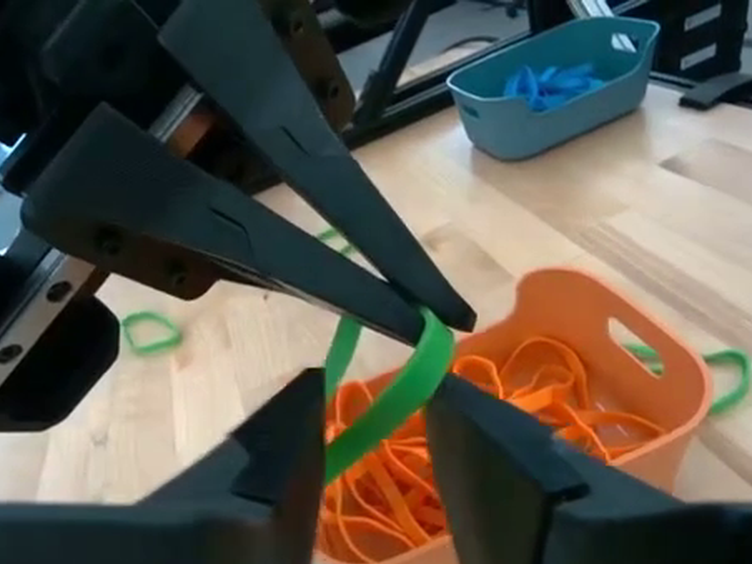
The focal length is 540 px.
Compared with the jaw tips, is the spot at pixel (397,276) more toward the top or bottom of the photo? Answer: The spot at pixel (397,276) is nearer the top of the photo than the jaw tips.
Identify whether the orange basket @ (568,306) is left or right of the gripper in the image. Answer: Right!
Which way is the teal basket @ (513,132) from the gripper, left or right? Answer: It's right for the teal basket @ (513,132).
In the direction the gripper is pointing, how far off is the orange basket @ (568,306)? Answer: I'd say 5.1 inches.
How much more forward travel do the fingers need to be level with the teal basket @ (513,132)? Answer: About 13.8 inches.
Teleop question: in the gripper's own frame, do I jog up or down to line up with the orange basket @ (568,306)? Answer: Move down.
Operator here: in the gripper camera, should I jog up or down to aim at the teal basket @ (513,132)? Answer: Up, toward the teal basket @ (513,132).
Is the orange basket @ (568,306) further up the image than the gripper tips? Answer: Yes.
